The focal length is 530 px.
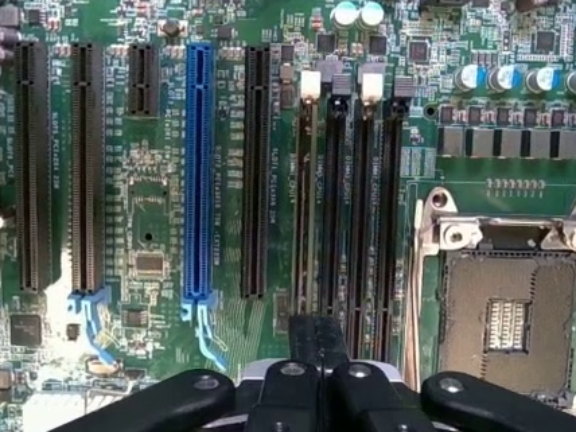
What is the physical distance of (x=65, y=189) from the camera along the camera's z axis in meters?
0.191

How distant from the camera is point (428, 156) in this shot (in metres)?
0.194

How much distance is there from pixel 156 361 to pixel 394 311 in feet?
0.301

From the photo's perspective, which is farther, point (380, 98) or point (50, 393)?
point (50, 393)

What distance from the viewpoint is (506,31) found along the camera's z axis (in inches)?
7.39

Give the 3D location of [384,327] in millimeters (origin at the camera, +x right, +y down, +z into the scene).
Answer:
(36, 41, 201)

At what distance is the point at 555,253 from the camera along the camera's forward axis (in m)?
0.199

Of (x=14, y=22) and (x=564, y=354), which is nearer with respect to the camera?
(x=14, y=22)

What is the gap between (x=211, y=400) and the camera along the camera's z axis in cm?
10.0

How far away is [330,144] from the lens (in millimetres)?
188

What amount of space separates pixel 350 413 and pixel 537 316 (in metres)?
0.132

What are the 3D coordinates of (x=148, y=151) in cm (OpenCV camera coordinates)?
(-5.1, -2.4, 19.0)

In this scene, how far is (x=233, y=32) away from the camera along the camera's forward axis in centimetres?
18.5

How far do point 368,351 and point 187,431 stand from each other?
0.377ft

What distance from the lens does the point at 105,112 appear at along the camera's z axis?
188 millimetres

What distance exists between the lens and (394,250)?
19.6 cm

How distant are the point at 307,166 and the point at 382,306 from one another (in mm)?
59

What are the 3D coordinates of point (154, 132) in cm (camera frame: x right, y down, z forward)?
(-4.9, -3.0, 19.0)

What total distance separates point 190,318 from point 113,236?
4.3 cm

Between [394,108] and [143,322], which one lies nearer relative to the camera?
[394,108]
